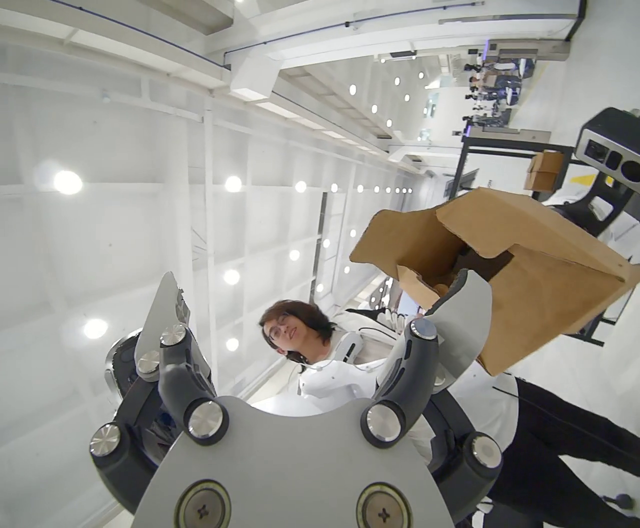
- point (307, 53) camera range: 135in
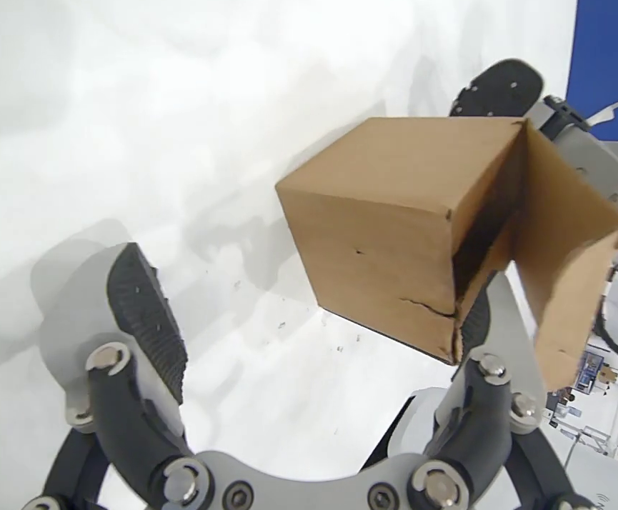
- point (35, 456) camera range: 4in
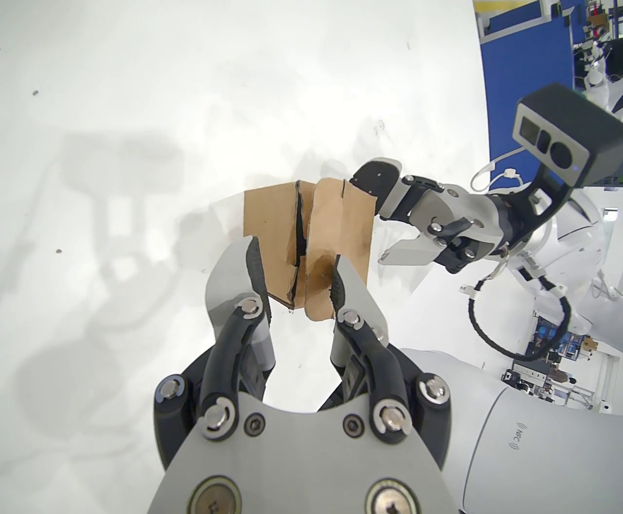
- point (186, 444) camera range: 2in
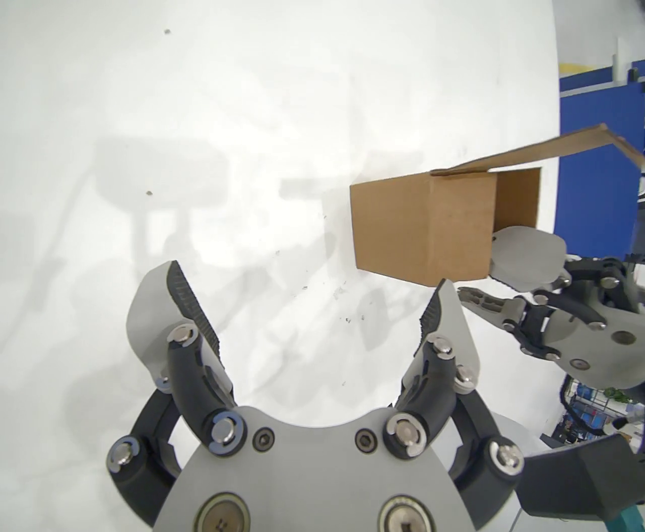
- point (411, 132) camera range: 10in
